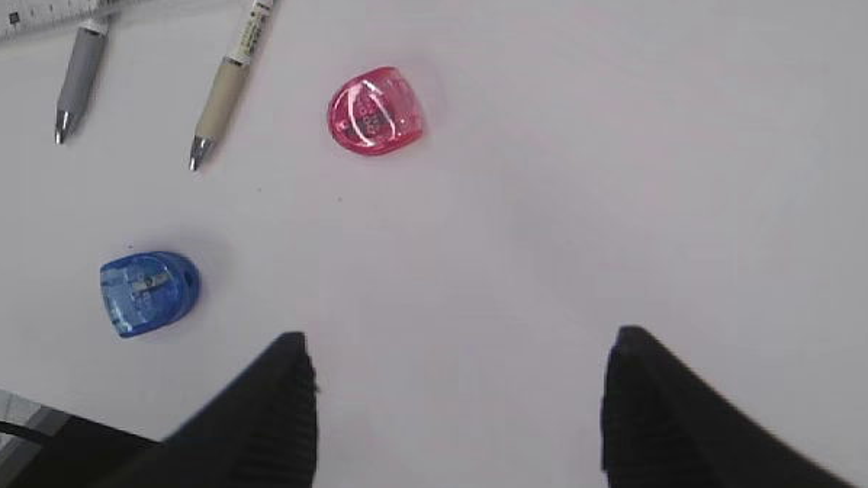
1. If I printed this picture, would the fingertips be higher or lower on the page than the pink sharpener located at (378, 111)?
lower
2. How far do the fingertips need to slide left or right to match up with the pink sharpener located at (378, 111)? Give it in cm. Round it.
3 centimeters to the left
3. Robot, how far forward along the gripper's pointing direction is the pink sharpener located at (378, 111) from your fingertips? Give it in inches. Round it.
8 inches
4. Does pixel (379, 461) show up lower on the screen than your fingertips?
yes
